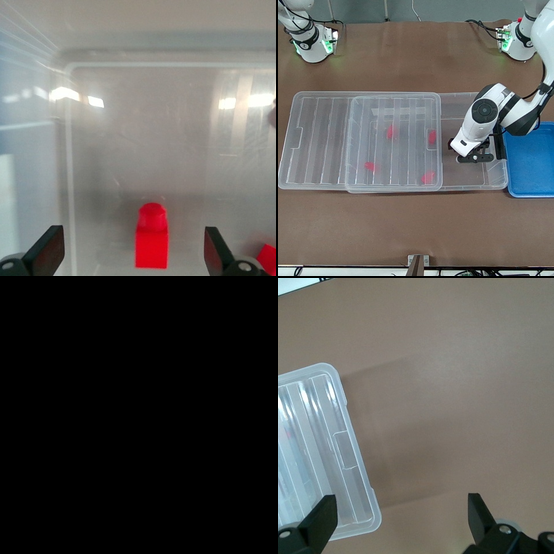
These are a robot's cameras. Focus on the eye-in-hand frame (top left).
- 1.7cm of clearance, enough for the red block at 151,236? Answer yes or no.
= no
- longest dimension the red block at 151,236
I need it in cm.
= 6.2
